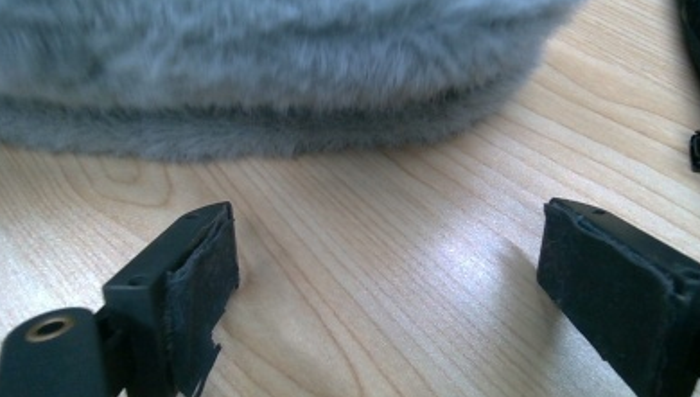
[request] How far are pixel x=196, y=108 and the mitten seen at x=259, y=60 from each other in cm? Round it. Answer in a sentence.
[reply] The actual distance between pixel x=196, y=108 and the mitten seen at x=259, y=60 is close to 3 cm.
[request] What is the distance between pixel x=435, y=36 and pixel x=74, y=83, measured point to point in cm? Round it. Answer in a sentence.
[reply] The Euclidean distance from pixel x=435, y=36 to pixel x=74, y=83 measures 9 cm.
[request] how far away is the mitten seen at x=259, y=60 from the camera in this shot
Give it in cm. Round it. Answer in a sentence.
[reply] The camera sees the mitten seen at x=259, y=60 at a depth of 9 cm.
